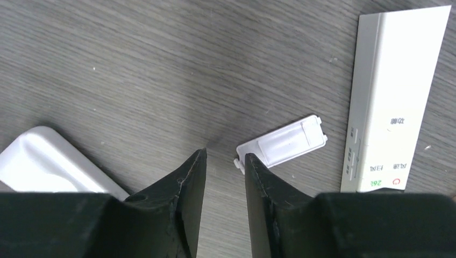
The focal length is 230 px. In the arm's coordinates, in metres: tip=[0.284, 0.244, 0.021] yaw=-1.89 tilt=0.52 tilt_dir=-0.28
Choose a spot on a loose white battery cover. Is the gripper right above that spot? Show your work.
Loose white battery cover: pixel (282, 144)
Where the gripper would land: (225, 150)
Offset right in the image ≈ 0.038 m
Offset up in the image ≈ 0.006 m
Image right, in the arm's axes = (cos(yaw), sin(yaw)) = (cos(-1.89), sin(-1.89)) = (-0.314, -0.949)
Image up, in the arm's axes = (-sin(yaw), cos(yaw)) = (0.949, -0.314)
Move = offset right * image right + offset up * image up = 0.038 * (-0.314, -0.949) + 0.006 * (0.949, -0.314) = (-0.006, -0.038) m
Target = tip + move = (0.284, 0.244) + (-0.006, -0.038) = (0.278, 0.206) m
Distance to move = sqrt((-0.006)^2 + (-0.038)^2) = 0.038 m
Lined up (within 0.02 m)? 0.038 >= 0.02, so no
